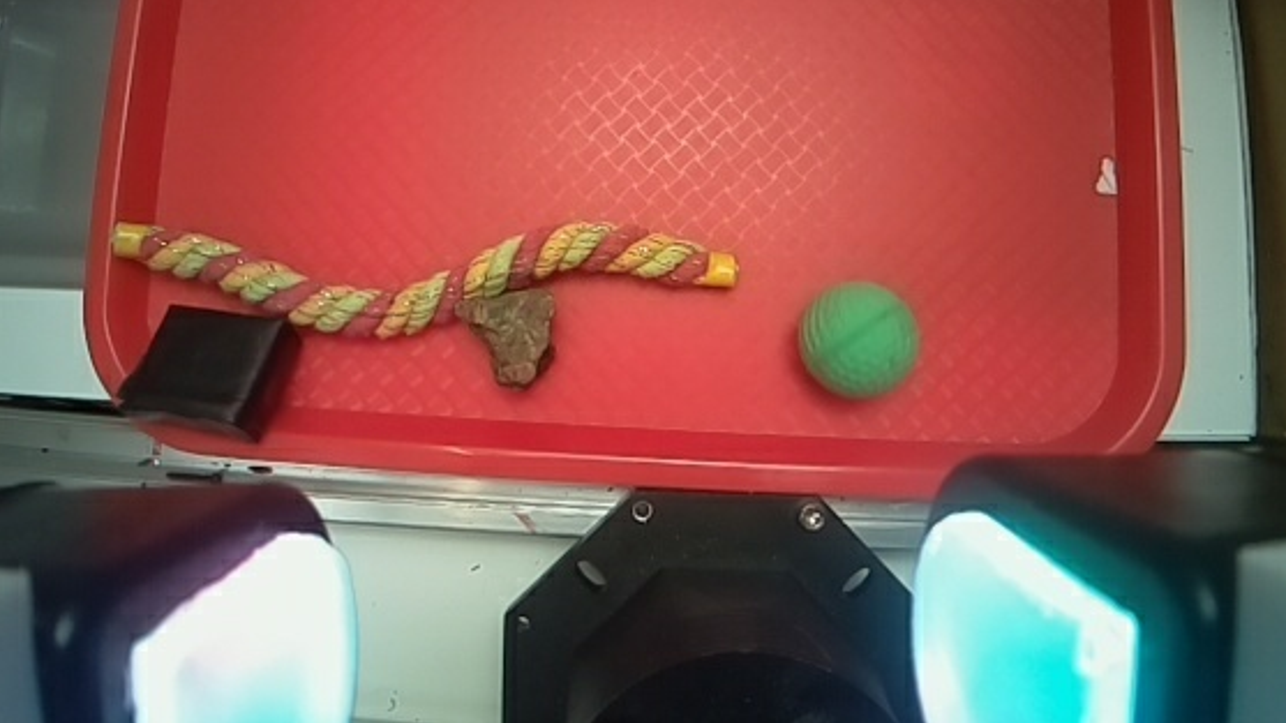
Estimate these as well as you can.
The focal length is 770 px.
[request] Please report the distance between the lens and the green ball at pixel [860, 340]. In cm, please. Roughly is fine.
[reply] roughly 26 centimeters
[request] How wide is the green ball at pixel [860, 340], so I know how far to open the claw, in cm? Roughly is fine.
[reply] roughly 4 centimeters
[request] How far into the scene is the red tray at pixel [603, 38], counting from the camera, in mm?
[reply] roughly 301 millimeters
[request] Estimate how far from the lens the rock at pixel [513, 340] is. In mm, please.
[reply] roughly 266 millimeters
